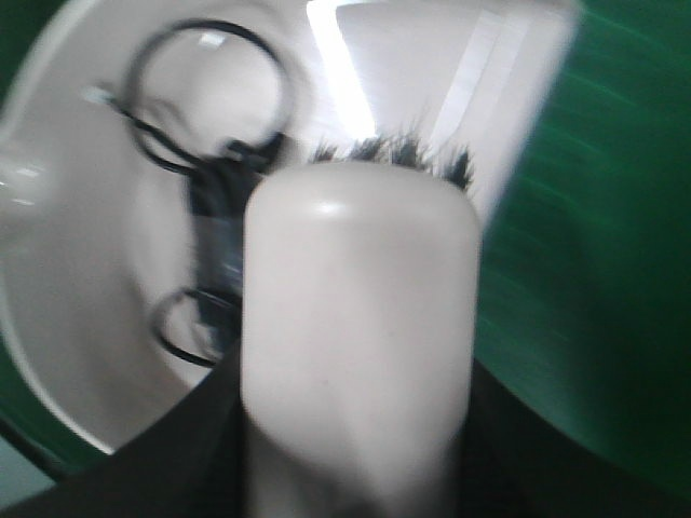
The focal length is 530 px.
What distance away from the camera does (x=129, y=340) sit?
260 mm

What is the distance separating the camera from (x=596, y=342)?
220mm

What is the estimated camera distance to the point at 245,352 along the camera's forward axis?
96 millimetres

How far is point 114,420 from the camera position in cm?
23.3

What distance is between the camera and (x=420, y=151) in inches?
8.93

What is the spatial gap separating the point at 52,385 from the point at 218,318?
2.72 inches

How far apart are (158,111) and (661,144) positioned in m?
0.206

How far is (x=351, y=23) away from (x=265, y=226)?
6.06 inches

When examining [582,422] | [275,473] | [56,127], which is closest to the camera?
[275,473]

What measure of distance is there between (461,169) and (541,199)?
0.111 feet

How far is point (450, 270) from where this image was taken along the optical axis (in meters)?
0.091

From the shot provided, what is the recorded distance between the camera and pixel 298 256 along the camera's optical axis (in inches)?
3.55

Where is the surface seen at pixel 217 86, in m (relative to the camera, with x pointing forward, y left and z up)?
(0.242, 0.056, 0.070)

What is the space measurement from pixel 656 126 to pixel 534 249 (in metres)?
0.063

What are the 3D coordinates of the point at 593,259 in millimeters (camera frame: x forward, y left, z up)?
(214, -100, -7)

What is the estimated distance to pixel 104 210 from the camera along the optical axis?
242 mm

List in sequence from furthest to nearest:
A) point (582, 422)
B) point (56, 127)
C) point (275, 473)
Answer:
point (582, 422) > point (56, 127) > point (275, 473)

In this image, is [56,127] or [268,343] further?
[56,127]

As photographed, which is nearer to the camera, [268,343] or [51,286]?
[268,343]

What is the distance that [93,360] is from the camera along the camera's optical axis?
23.8cm

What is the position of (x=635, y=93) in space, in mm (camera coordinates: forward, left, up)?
(199, -109, 55)

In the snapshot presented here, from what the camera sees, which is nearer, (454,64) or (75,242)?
(454,64)

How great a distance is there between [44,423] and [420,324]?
0.291 m
